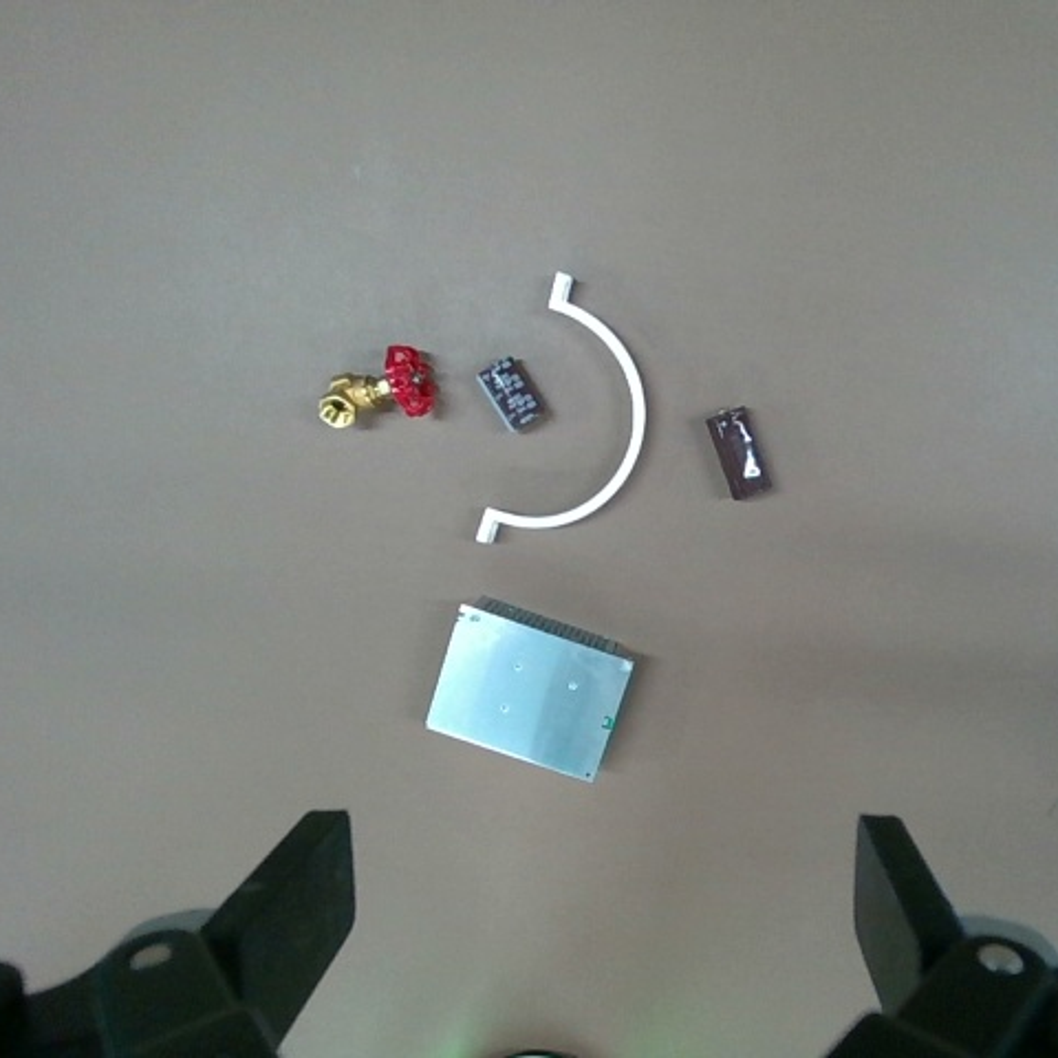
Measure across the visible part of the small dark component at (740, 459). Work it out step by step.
Physical size ≈ 6.3 cm
Endpoints: (724, 410), (753, 495)
Apparent size = √((753 − 724)² + (495 − 410)²) = 90 px
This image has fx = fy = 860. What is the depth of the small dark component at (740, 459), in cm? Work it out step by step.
Depth = focal length × physical size / apparent size = 860 × 6.3 / 90 = 60.2 cm
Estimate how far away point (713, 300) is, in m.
0.606
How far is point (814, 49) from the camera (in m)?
0.577
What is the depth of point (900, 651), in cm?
64.0
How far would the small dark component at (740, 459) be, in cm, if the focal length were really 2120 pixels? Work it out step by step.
Depth = focal length × physical size / apparent size = 2120 × 6.3 / 90 = 148.4 cm
